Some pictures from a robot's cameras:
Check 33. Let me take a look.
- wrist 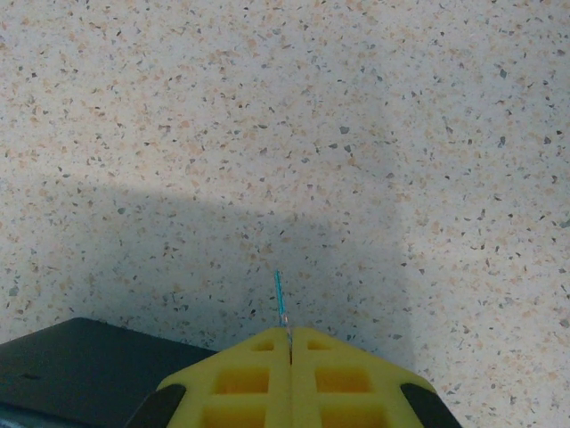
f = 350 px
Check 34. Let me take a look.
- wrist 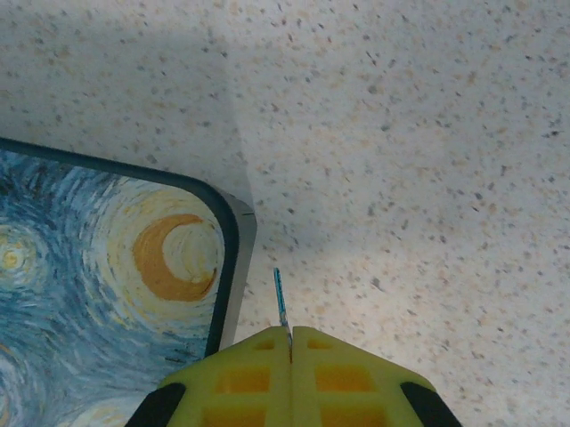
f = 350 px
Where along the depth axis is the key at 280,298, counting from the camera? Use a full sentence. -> The range from the camera to the key at 280,298 is 148 mm.
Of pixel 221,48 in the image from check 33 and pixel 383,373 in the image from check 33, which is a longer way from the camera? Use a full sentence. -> Between pixel 221,48 in the image from check 33 and pixel 383,373 in the image from check 33, the object deeper in the scene is pixel 221,48 in the image from check 33.
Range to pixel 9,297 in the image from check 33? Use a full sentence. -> The distance between the lens and pixel 9,297 in the image from check 33 is 161 mm.
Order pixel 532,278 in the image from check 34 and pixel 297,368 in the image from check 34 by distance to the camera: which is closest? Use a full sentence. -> Between pixel 532,278 in the image from check 34 and pixel 297,368 in the image from check 34, the lens is nearest to pixel 297,368 in the image from check 34.
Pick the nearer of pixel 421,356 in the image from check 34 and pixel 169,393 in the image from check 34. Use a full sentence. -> Looking at pixel 421,356 in the image from check 34 and pixel 169,393 in the image from check 34, what sits nearer the lens is pixel 169,393 in the image from check 34.
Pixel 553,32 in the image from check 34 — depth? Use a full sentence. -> The distance from the camera to pixel 553,32 in the image from check 34 is 151 mm.
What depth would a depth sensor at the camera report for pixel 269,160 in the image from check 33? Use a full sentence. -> The camera sees pixel 269,160 in the image from check 33 at a depth of 161 mm.
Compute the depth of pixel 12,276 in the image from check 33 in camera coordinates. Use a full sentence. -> The z-distance from the camera to pixel 12,276 in the image from check 33 is 162 mm.
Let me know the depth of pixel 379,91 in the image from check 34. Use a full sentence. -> In camera coordinates, pixel 379,91 in the image from check 34 has a depth of 151 mm.
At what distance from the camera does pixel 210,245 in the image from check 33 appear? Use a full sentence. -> Pixel 210,245 in the image from check 33 appears at a camera distance of 159 mm.
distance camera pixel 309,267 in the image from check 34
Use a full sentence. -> The photo places pixel 309,267 in the image from check 34 at a depth of 153 mm.
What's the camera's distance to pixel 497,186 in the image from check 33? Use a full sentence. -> Pixel 497,186 in the image from check 33 lies at roughly 157 mm from the camera.
